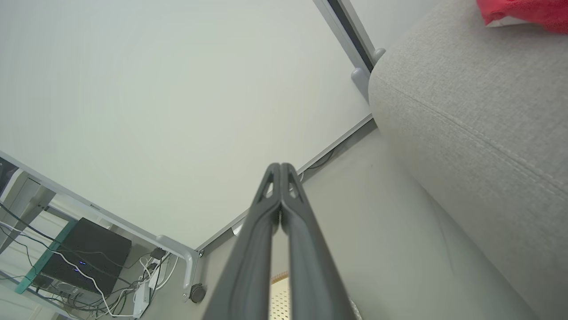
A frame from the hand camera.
Query: Of the seat at <466, 111> and the dark box at <79, 255>, is the latter farther from the camera? Return a boolean.
Result: true
Query: From the camera's point of view, is the spot at <483, 238> or the spot at <94, 54> farther away?
Result: the spot at <94, 54>
Query: Which is nearer in depth, the spot at <225, 105> or the spot at <515, 166>?
Result: the spot at <515, 166>
Query: How far is the spot at <302, 50> from me, looking through this camera?
Result: 594 mm
Query: How far away does the spot at <419, 106> sit from the point where this was shot?
Result: 270 mm
Query: What's the range from the camera to the spot at <104, 26>?
Result: 498 mm
Query: Distance between the seat at <466, 111> and the dark box at <79, 255> please
Result: 2071 mm
Query: how far the spot at <483, 238> from the spot at <225, 105>
Result: 618 mm
